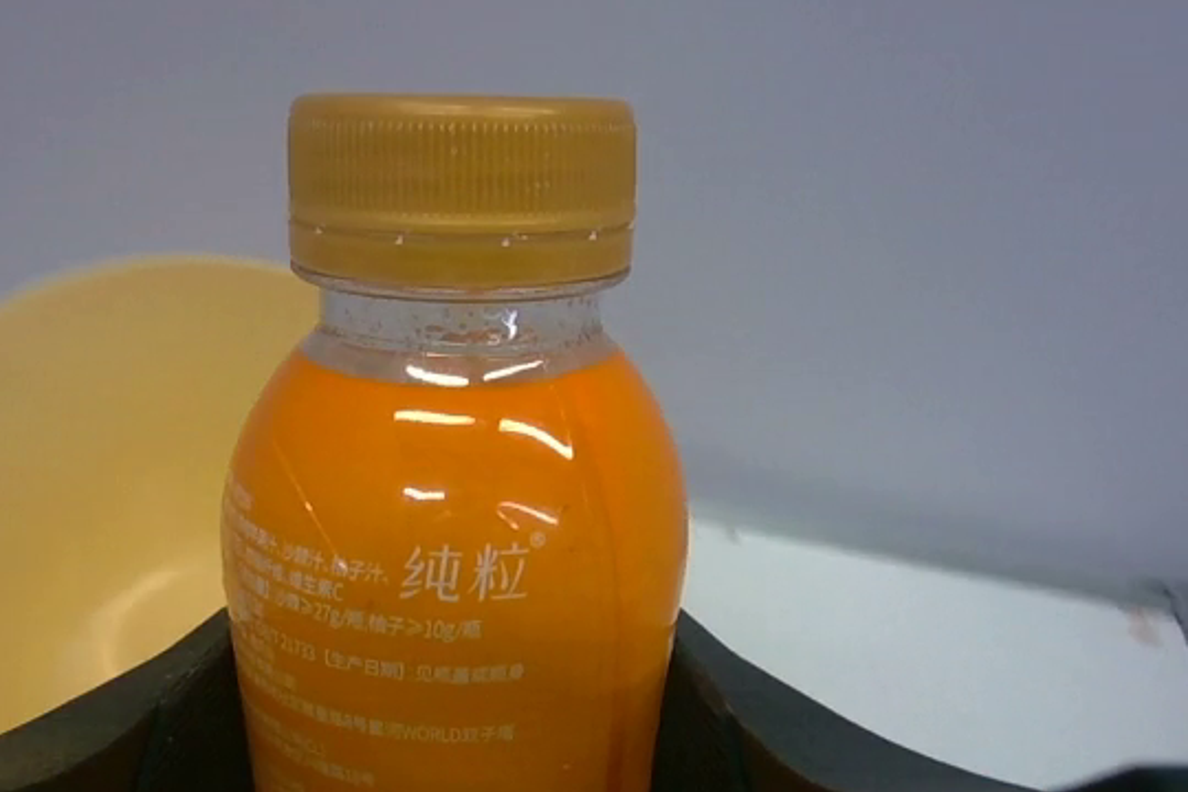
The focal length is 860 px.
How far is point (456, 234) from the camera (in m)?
0.09
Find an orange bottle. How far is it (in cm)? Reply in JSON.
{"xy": [452, 612], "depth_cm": 9.1}
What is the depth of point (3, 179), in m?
0.48
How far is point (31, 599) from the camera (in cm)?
41.7
